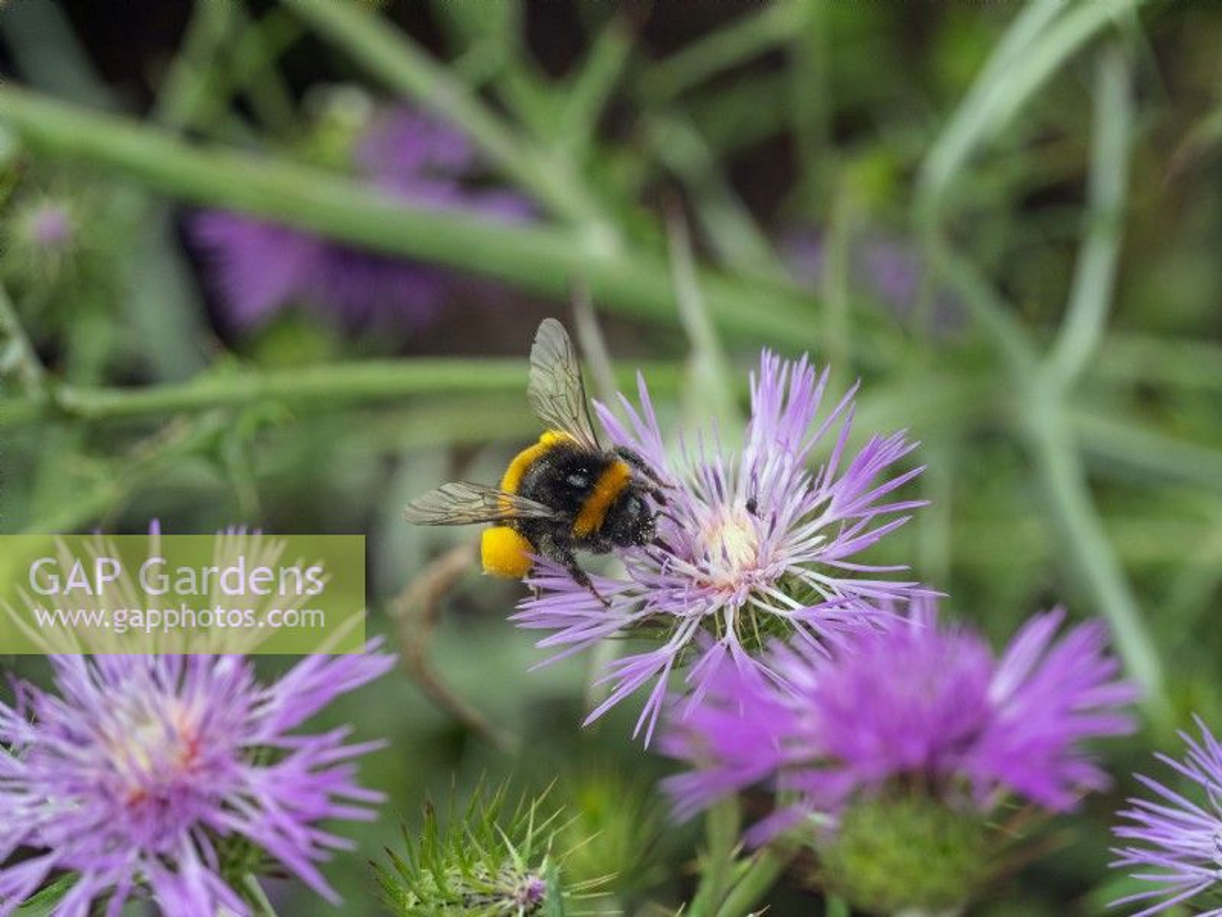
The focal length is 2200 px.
### How much does the blurred purple flower at pixel (906, 719) measure along its longest side?
A: 3.6 cm B: 6.1 cm
A

### What's the distance to the bumblebee from the camera position?
A: 8.9 cm B: 4.1 cm C: 19.1 cm
C

